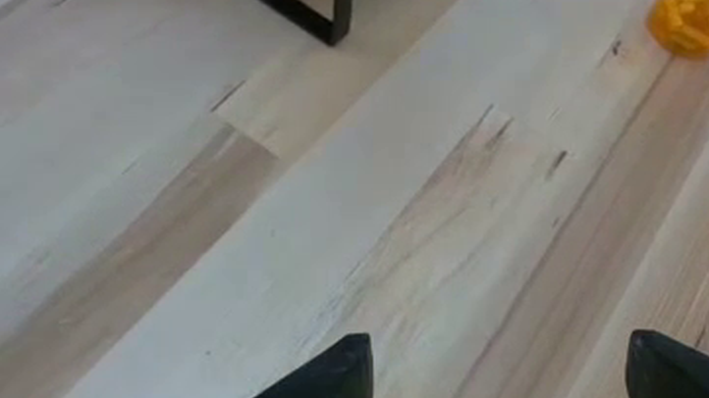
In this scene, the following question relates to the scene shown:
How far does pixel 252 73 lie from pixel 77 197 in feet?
0.266

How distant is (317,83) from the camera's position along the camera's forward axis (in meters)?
0.269

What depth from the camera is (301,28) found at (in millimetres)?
283

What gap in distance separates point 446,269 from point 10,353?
14.3 cm

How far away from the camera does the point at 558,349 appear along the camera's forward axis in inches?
8.57

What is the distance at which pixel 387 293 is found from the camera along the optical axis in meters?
0.225

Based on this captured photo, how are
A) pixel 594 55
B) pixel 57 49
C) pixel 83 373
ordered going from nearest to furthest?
pixel 83 373, pixel 57 49, pixel 594 55

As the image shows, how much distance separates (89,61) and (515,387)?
0.664 feet

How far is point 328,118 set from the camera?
10.25 inches

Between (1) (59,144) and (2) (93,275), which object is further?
(1) (59,144)

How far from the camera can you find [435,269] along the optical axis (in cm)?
23.0

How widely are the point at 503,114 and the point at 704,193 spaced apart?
0.093 m

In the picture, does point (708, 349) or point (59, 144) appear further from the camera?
point (59, 144)

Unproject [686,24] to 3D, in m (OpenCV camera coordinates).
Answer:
(0.155, -0.082, 0.286)

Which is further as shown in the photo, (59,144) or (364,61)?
(364,61)

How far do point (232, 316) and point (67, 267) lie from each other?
5.6 cm

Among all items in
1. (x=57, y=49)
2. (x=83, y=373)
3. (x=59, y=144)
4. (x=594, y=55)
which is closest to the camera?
(x=83, y=373)

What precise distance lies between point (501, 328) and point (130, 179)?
14.3 centimetres

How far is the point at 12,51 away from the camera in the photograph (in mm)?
264

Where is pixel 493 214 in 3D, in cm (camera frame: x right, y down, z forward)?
(5.5, 0.6, 24.4)

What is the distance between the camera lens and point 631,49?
11.61 inches

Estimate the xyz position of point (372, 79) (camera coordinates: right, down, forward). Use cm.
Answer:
(0.8, -5.0, 27.2)

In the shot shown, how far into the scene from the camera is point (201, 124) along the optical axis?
0.255 meters
